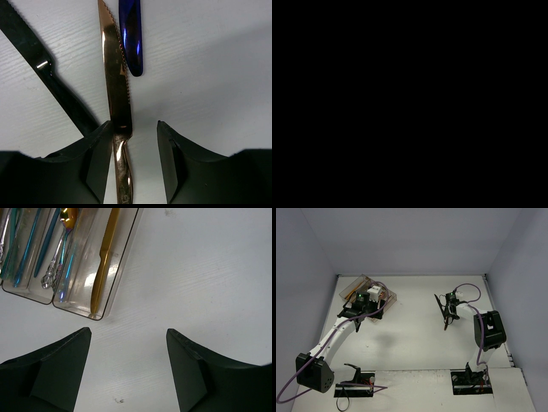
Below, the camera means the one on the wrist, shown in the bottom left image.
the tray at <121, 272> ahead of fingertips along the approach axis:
16.4 cm
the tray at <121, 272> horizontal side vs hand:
Left
